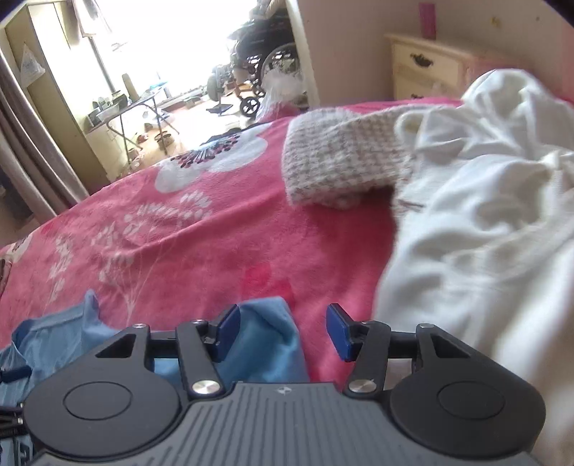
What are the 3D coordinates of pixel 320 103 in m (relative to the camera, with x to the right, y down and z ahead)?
(0.178, -0.751, 1.250)

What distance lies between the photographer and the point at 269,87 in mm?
1417

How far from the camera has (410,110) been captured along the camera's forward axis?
8.58 inches

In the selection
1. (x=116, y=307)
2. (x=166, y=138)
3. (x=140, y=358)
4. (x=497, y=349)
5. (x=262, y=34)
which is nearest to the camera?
(x=140, y=358)

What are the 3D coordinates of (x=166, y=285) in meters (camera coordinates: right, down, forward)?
(-0.126, 0.040, 0.260)

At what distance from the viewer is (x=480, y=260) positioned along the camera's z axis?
10.8 cm

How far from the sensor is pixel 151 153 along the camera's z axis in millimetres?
1852

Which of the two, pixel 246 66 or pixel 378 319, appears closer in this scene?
pixel 378 319

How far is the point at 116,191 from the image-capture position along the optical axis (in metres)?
0.423

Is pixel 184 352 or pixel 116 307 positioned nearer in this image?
pixel 184 352

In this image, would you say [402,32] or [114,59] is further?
[114,59]

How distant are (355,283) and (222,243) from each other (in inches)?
5.64

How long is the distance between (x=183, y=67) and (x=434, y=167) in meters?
2.949

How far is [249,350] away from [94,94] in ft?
7.578

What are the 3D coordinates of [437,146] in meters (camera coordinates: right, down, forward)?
(0.122, -0.081, 0.180)

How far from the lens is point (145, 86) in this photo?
155.9cm

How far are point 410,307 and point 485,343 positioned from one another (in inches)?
2.27

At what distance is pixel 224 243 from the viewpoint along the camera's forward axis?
27.8 centimetres

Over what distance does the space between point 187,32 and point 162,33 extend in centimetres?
27.3

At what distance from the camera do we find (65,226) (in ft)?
1.327

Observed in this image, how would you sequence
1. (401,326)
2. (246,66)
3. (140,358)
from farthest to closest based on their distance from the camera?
(246,66) > (401,326) > (140,358)

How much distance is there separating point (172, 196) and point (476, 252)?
366mm

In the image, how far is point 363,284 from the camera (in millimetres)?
213
